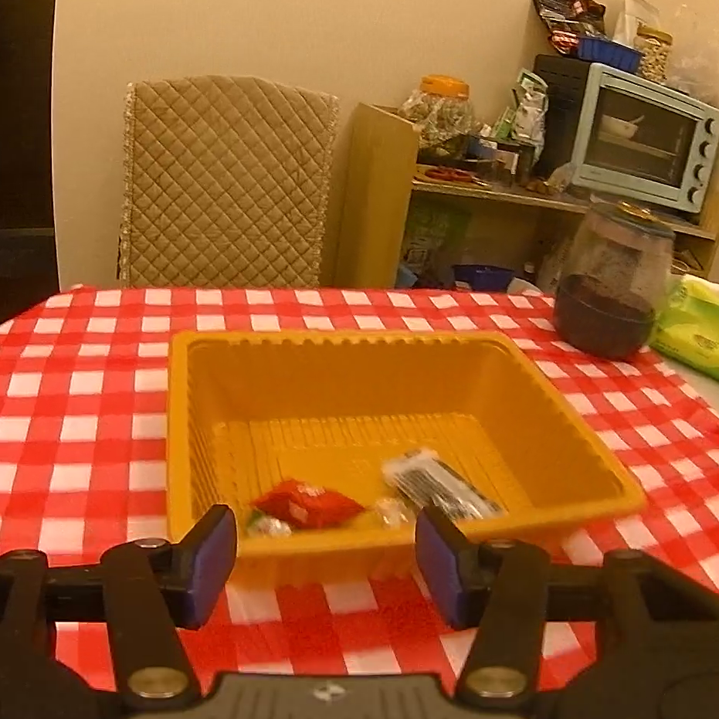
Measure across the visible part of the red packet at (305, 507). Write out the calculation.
Real size ~ 5.7 cm
Edges: (262, 494), (351, 521)
Size in the image = sqrt((351 - 262)**2 + (521 - 494)**2) = 93 px
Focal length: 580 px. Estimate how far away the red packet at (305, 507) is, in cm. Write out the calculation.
Depth = focal length * real size / size in the image = 580 * 5.7 / 93 = 35.5 cm
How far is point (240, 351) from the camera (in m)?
0.42
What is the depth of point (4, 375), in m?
0.44
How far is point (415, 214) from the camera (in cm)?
144.8
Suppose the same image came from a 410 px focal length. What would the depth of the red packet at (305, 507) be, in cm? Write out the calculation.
Depth = focal length * real size / size in the image = 410 * 5.7 / 93 = 25.1 cm
